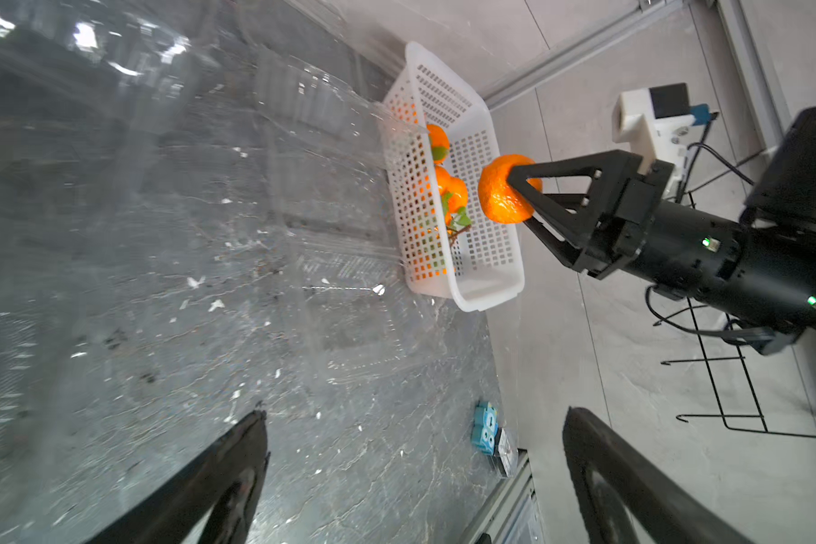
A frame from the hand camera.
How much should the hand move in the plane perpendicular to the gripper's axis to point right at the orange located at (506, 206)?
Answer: 7.6 centimetres to the right and 0.8 centimetres up.
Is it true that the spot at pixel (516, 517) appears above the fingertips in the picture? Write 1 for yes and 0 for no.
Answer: 0.
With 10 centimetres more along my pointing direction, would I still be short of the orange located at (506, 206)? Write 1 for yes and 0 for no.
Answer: 1
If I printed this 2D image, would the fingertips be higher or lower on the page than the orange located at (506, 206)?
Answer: Lower.
